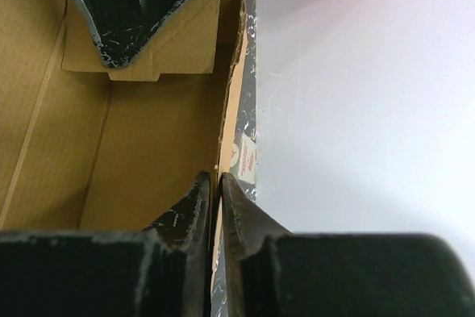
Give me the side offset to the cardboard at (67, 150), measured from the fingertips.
left: 8.3 cm
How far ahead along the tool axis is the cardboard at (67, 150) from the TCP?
2.7 cm
